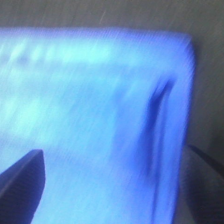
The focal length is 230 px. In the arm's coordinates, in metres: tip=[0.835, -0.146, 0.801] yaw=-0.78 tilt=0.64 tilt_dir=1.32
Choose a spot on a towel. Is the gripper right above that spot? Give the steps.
Towel: pixel (77, 117)
Spot straight below the gripper: (131, 159)
Error right in the image ≈ -0.044 m
Error up in the image ≈ 0.031 m
Image right, in the arm's axes = (cos(yaw), sin(yaw)) = (cos(-0.78), sin(-0.78)) = (0.711, -0.703)
Image up, in the arm's axes = (-sin(yaw), cos(yaw)) = (0.703, 0.711)
Move = error right × image right + error up × image up = -0.044 × (0.711, -0.703) + 0.031 × (0.703, 0.711) = (-0.009, 0.053) m
Target = tip + move = (0.835, -0.146) + (-0.009, 0.053) = (0.826, -0.093) m
Distance to move = √((-0.009)² + 0.053²) = 0.054 m
Lined up (within 0.02 m)? 0.054 ≥ 0.02, so no
